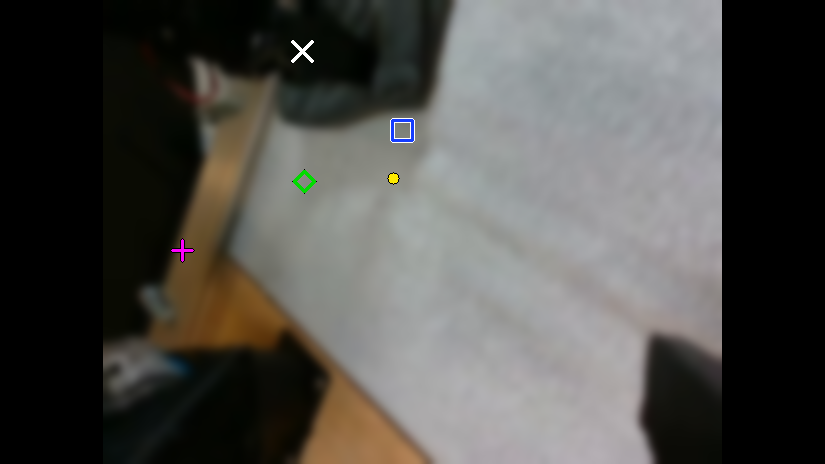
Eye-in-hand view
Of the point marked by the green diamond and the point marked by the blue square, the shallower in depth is the point marked by the blue square.
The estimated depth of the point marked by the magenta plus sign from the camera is 65.1 centimetres.
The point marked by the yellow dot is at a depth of 41.8 centimetres.
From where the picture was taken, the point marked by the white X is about 35.1 centimetres away.
